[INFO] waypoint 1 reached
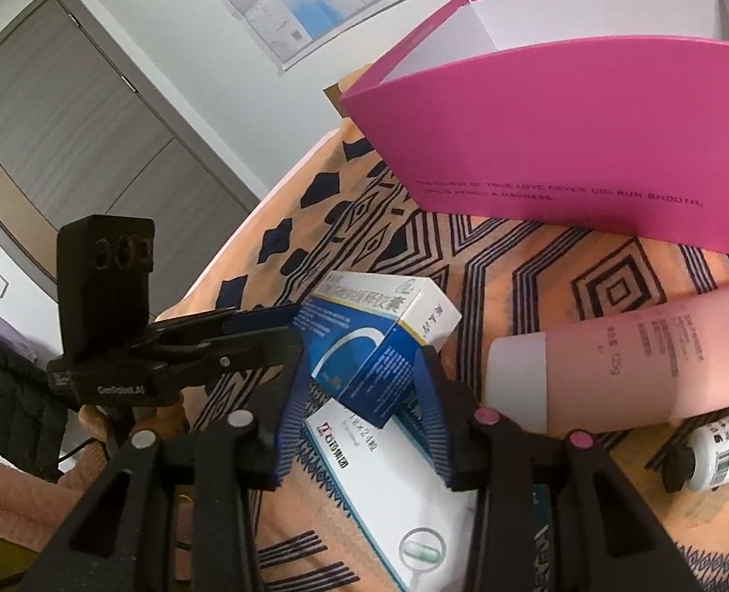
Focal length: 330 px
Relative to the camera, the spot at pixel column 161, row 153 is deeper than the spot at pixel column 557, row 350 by 94.6 cm.
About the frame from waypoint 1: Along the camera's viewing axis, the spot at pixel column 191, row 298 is 41.1 cm out.
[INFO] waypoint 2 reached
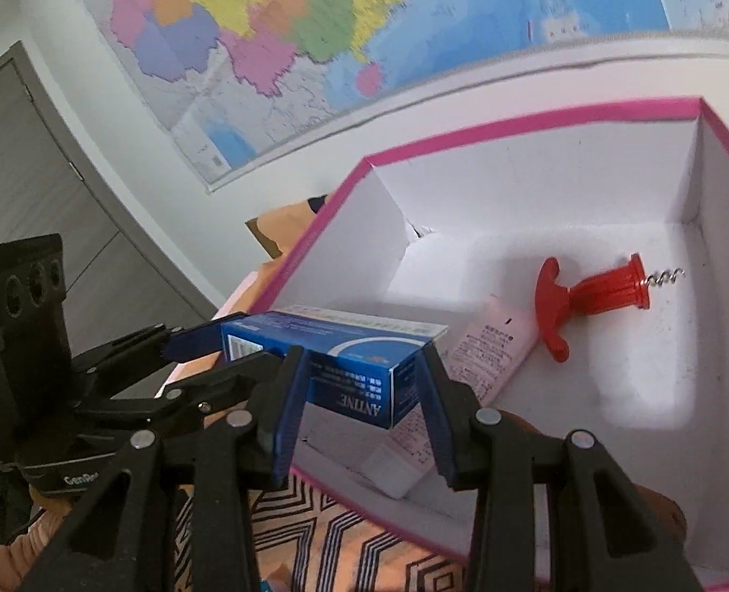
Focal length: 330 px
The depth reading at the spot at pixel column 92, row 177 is 91.8 cm.
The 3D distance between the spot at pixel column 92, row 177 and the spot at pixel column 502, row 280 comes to 144.8 cm.
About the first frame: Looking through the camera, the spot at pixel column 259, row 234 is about 39.8 cm away.
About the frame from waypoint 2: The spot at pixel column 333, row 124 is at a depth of 33.3 cm.
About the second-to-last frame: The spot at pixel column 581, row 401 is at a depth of 8.7 cm.
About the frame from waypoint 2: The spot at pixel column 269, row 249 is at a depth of 58.6 cm.
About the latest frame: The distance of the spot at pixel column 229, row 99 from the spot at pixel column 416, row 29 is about 30.0 cm.
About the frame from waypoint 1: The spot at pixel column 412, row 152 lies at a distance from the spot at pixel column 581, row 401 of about 16.1 cm.
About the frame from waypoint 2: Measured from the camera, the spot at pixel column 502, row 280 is 24.2 cm away.
